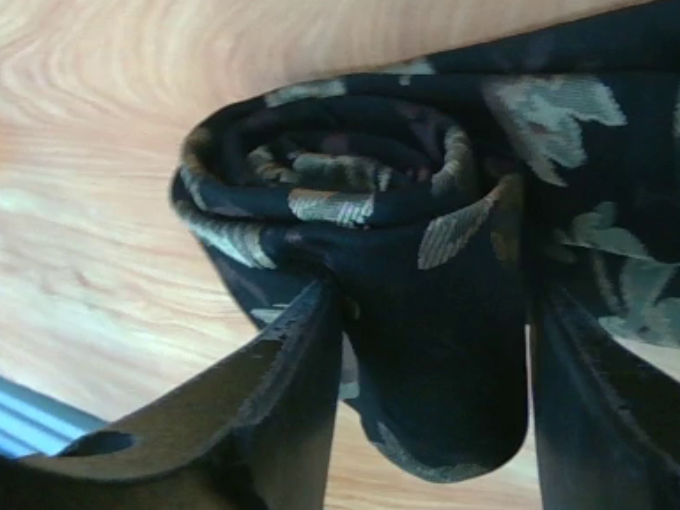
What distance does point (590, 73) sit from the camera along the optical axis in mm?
117

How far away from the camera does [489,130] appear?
13.3cm

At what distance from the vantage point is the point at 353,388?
0.496 feet

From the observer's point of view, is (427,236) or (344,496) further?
(344,496)

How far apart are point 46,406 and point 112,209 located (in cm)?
21.1

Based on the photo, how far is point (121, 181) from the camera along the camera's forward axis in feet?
0.837

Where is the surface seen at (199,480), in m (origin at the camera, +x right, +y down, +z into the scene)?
(-0.012, 0.019, 0.068)

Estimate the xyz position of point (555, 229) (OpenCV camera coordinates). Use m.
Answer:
(0.039, -0.005, 0.134)

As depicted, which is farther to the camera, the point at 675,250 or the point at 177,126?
the point at 177,126

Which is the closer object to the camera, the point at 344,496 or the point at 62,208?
the point at 344,496

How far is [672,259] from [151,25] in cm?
14.4

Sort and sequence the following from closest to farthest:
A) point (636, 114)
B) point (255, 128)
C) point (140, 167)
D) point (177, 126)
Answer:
point (636, 114) < point (255, 128) < point (177, 126) < point (140, 167)

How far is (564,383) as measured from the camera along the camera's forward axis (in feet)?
0.381

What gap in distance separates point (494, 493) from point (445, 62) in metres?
0.125

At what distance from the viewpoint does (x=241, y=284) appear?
149mm

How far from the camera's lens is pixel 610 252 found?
0.129m

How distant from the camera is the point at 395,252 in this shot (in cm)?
12.1

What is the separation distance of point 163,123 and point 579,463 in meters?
0.157

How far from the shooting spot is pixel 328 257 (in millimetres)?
128

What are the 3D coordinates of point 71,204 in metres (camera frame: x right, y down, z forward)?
(-0.095, -0.019, 0.288)

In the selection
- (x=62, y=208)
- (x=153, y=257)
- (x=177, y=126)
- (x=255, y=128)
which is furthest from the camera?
(x=62, y=208)

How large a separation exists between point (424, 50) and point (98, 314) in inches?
8.64

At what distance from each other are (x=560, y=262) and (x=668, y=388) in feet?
0.162
